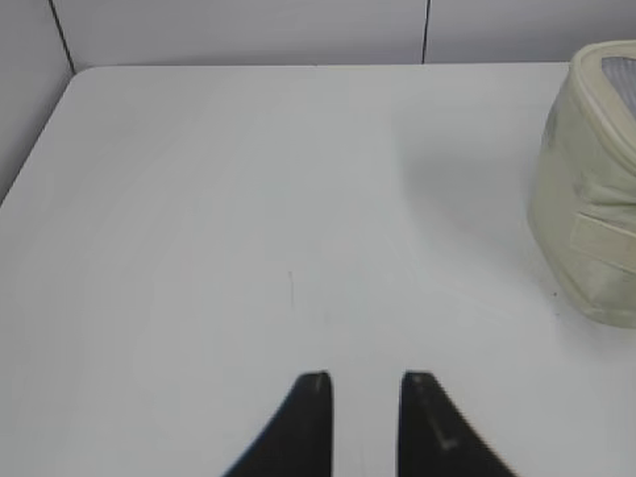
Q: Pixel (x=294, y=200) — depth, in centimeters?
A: 50
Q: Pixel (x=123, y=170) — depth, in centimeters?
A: 53
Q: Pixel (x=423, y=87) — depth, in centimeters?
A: 62
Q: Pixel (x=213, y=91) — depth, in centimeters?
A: 62
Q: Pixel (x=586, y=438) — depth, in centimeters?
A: 35
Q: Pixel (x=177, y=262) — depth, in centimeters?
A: 45
